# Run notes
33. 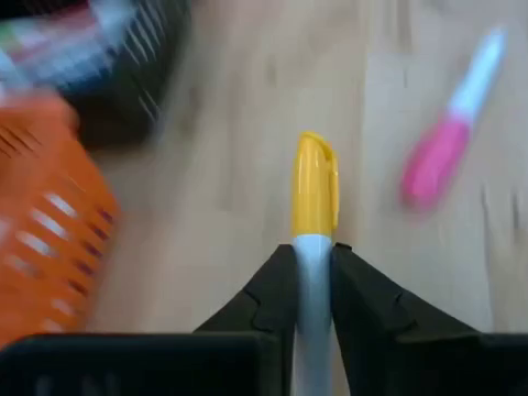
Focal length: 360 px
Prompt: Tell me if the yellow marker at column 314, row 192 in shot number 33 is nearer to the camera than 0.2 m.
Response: yes

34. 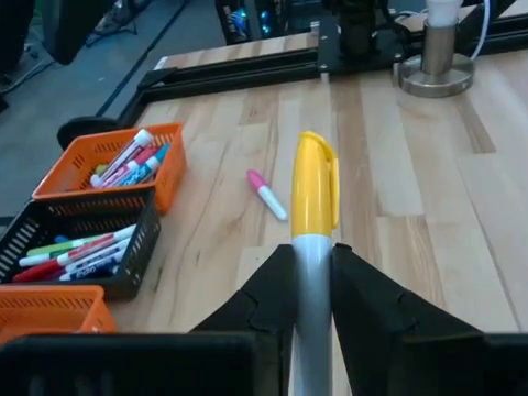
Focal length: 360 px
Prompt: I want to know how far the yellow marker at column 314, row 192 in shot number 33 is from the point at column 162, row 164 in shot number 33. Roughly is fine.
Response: roughly 0.08 m

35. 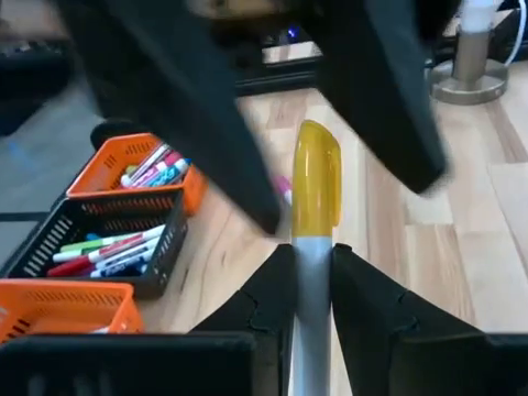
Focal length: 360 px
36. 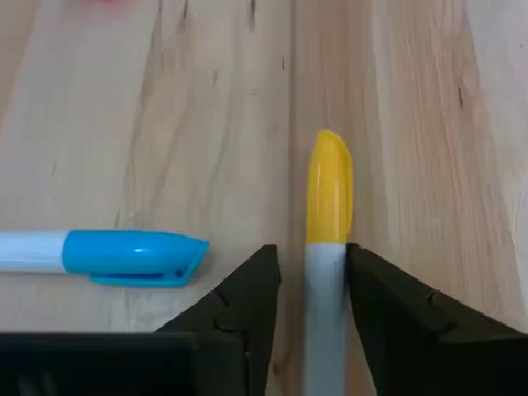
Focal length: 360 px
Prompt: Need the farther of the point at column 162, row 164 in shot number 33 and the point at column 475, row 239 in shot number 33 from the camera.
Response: The point at column 162, row 164 in shot number 33 is further away.

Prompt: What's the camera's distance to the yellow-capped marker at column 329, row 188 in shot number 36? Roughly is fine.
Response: 0.11 m.

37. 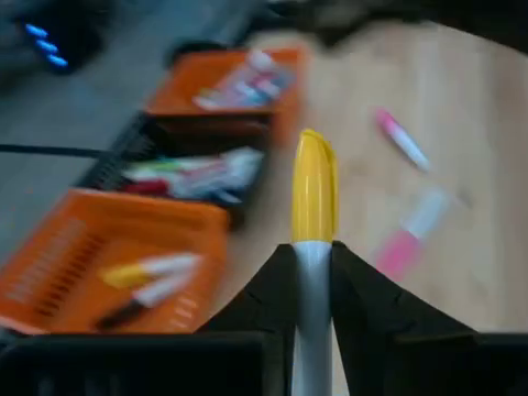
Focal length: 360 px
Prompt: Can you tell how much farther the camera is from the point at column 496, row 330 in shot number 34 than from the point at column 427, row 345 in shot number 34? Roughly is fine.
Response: Something like 0.20 m.

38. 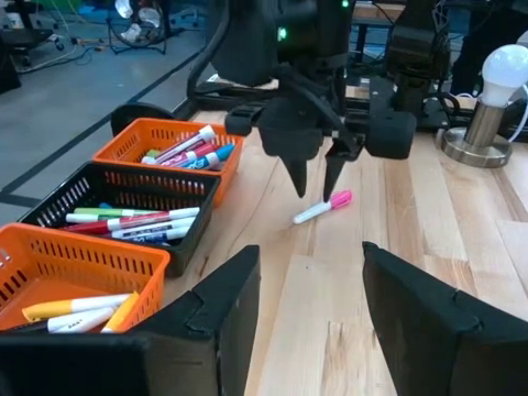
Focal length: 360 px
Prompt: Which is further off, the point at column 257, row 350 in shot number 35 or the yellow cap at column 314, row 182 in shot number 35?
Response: The yellow cap at column 314, row 182 in shot number 35 is further.

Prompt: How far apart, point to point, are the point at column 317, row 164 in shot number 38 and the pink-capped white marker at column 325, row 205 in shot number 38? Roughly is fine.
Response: It comes to 0.10 m.

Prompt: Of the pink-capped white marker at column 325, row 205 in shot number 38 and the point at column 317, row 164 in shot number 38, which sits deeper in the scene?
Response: The point at column 317, row 164 in shot number 38, by depth.

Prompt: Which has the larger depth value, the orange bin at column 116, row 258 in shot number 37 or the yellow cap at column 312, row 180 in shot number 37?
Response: It's the orange bin.

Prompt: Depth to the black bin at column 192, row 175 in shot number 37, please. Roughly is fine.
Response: Maybe 0.33 m.

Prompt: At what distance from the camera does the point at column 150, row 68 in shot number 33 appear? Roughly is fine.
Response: The camera is 0.16 m from the point at column 150, row 68 in shot number 33.

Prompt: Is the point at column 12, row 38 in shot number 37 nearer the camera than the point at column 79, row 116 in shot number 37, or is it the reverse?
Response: The closer one is the point at column 79, row 116 in shot number 37.

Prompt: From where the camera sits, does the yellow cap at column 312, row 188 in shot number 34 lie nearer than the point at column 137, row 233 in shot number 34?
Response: yes

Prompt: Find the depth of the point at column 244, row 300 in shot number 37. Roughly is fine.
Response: Roughly 0.07 m from the viewpoint.

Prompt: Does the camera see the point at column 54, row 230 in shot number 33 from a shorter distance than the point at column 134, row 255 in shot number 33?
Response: yes

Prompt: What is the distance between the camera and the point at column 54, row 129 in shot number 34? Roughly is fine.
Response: Its depth is about 2.60 m.

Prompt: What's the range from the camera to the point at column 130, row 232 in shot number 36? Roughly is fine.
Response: About 0.10 m.

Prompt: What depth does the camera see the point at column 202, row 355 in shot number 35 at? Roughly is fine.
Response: 0.04 m.

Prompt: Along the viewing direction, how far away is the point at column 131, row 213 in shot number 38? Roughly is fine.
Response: 0.37 m.

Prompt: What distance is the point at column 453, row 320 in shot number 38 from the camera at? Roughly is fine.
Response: Approximately 0.06 m.

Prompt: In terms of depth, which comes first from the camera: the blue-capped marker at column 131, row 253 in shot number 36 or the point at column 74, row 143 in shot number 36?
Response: Closer: the blue-capped marker at column 131, row 253 in shot number 36

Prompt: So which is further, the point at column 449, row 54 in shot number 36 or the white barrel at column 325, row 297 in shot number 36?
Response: Probably the point at column 449, row 54 in shot number 36.

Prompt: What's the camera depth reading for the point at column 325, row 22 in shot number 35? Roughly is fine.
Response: It's 0.11 m away.

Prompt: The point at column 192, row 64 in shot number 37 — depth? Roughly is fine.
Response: It's about 0.43 m away.

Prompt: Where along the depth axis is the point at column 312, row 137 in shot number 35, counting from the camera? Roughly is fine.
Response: Somewhere near 0.10 m.

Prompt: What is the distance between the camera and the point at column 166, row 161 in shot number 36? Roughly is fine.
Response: Depth: 0.12 m.

